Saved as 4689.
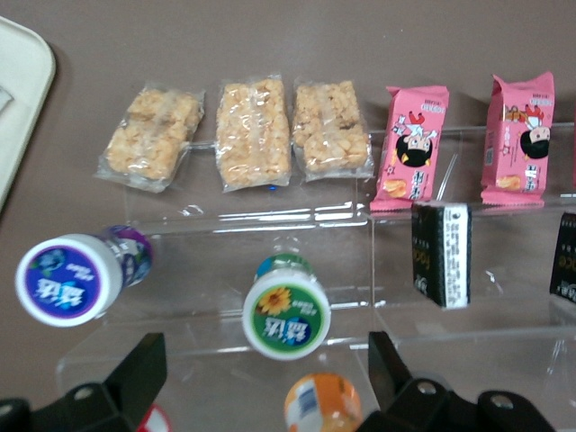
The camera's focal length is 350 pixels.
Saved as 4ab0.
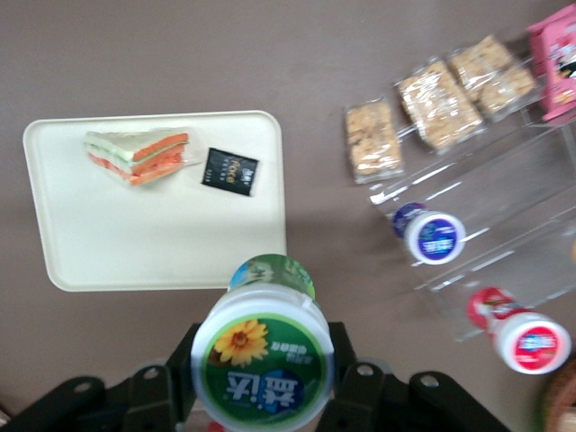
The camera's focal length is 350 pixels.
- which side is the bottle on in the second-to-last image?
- Left
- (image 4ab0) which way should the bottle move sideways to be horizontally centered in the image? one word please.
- Left
